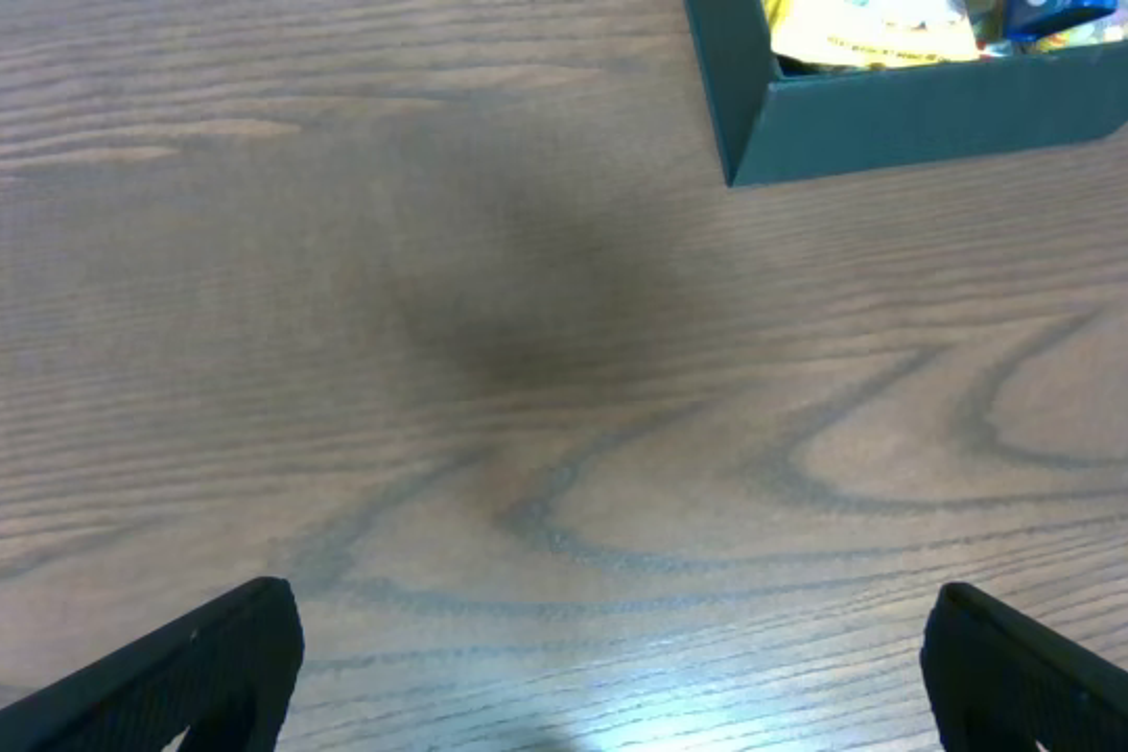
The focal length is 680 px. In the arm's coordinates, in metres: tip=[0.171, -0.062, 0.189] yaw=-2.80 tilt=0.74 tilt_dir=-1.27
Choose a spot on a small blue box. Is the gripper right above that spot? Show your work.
Small blue box: at (832, 124)
Where the gripper would land: (587, 587)
Error right in the image: about 0.102 m
Error up in the image: about 0.193 m
Image right, in the arm's axes = (cos(yaw), sin(yaw)) = (cos(-2.80), sin(-2.80)) = (-0.942, -0.335)
Image up, in the arm's axes = (-sin(yaw), cos(yaw)) = (0.335, -0.942)
Move = error right * image right + error up * image up = 0.102 * (-0.942, -0.335) + 0.193 * (0.335, -0.942) = (-0.031, -0.216) m
Target = tip + move = (0.171, -0.062) + (-0.031, -0.216) = (0.140, -0.278) m
Length of the move = sqrt((-0.031)^2 + (-0.216)^2) = 0.218 m
Lined up (within 0.02 m)? 0.218 >= 0.02, so no
